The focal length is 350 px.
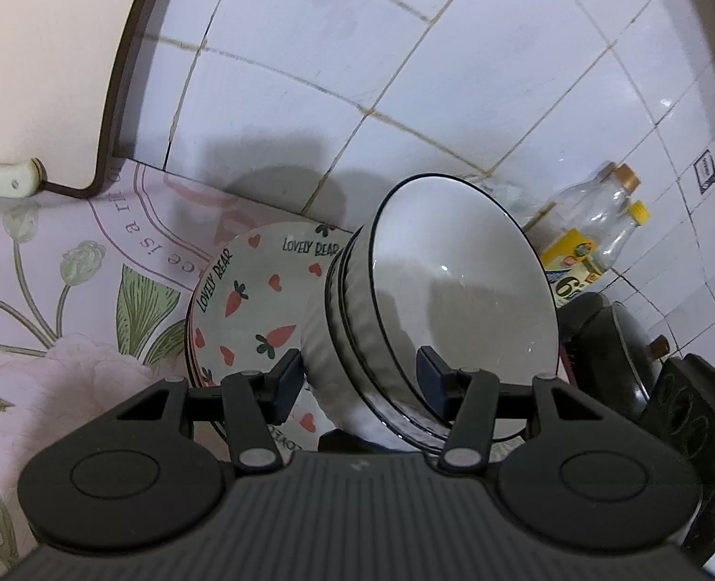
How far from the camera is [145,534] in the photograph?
0.037m

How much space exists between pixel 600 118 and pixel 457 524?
1.332ft

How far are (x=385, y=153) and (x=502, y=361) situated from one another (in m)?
0.216

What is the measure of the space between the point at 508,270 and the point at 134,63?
0.311 meters

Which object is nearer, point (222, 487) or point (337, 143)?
point (222, 487)

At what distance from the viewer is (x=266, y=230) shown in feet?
0.799

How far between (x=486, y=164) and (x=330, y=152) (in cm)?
16.0

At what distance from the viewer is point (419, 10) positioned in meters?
0.197

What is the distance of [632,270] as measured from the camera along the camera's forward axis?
0.553 metres

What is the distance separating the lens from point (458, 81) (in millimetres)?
250

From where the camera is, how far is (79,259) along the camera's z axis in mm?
193

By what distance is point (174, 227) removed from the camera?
0.254 m

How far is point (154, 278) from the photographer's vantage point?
22.3 centimetres

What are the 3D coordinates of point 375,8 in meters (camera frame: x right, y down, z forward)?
(0.014, -0.205, 0.194)

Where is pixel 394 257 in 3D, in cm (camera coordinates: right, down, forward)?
(2.0, -1.8, 19.2)

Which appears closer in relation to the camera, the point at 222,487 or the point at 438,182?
the point at 222,487

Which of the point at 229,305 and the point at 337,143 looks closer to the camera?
the point at 229,305

